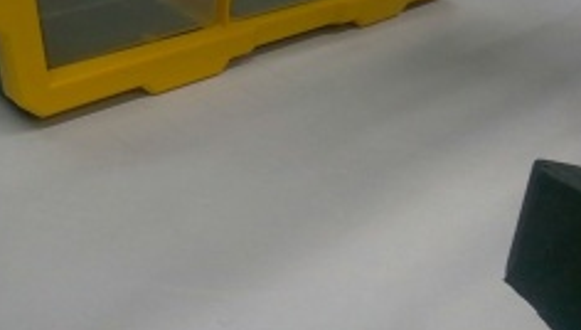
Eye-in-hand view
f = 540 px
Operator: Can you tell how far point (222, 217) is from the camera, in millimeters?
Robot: 228
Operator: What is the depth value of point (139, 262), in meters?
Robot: 0.200
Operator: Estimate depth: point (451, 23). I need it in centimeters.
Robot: 46.8
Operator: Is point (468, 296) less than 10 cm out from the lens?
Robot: no
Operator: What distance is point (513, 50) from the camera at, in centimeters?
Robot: 43.3
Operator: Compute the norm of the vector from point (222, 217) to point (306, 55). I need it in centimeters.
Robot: 18.4
